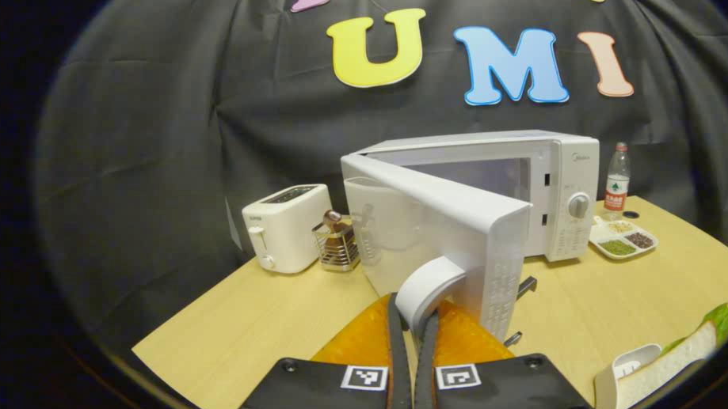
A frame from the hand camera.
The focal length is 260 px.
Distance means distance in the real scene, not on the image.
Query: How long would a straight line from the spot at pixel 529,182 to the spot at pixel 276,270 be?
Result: 566 mm
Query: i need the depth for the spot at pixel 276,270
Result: 551 mm
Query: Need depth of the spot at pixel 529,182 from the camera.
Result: 363 mm
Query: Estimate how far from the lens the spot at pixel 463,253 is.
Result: 123 mm
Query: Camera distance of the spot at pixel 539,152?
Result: 333 mm
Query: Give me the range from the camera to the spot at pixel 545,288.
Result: 329 mm
